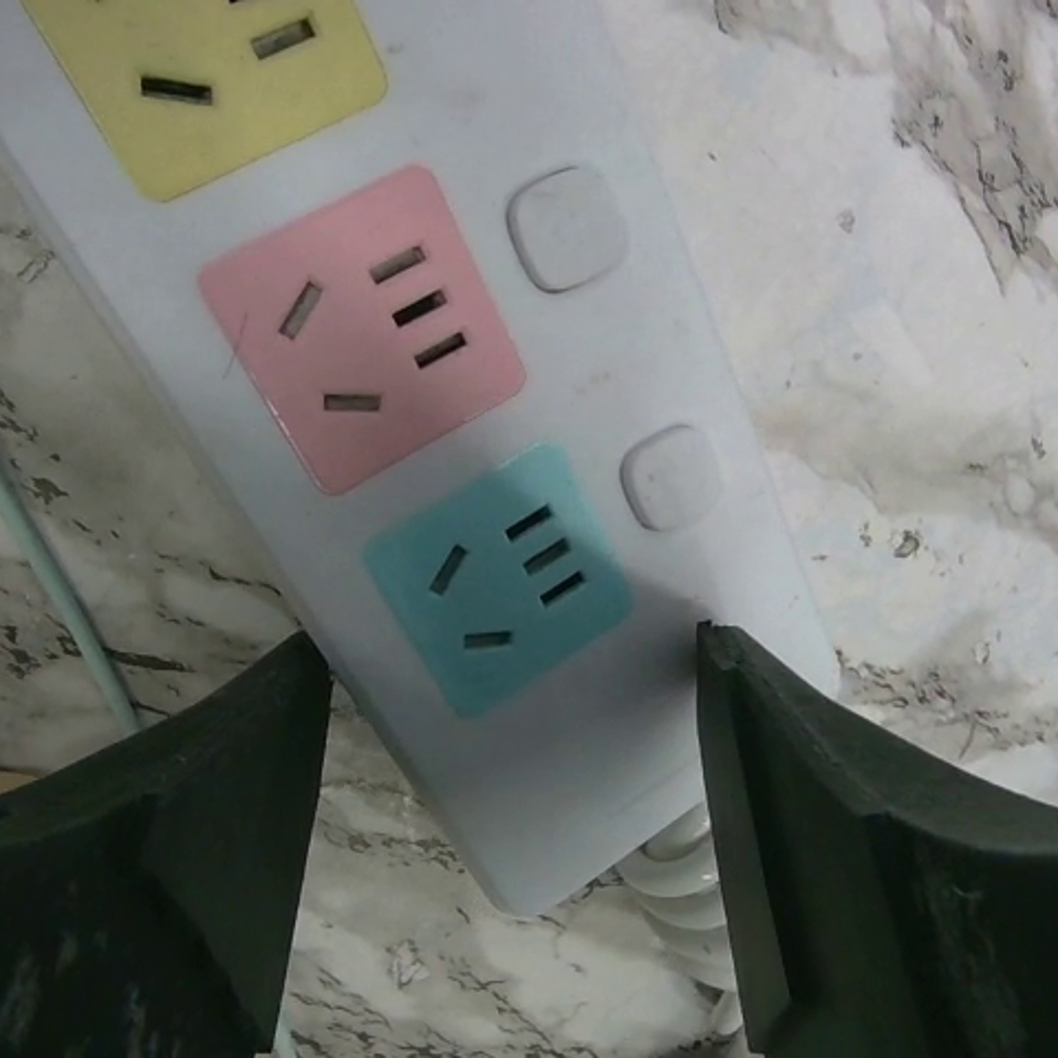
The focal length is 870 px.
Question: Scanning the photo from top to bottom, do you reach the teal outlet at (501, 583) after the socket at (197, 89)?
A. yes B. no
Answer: A

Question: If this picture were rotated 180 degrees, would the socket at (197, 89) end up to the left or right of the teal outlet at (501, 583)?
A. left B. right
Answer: B

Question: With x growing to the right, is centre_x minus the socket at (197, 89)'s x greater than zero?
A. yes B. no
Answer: A

